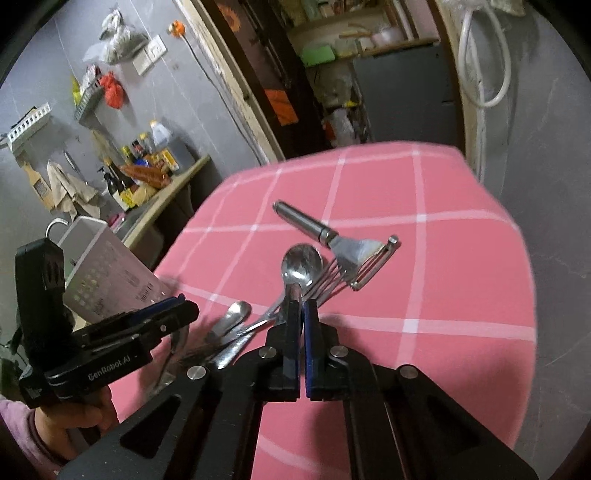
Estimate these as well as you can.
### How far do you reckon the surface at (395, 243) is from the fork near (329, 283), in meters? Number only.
0.064

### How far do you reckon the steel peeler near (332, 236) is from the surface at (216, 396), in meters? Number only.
0.176

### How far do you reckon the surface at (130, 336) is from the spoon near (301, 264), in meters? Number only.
0.150

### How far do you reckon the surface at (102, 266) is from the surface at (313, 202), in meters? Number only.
0.266

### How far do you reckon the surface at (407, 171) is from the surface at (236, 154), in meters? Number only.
0.693

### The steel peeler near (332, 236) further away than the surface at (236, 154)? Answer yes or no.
no

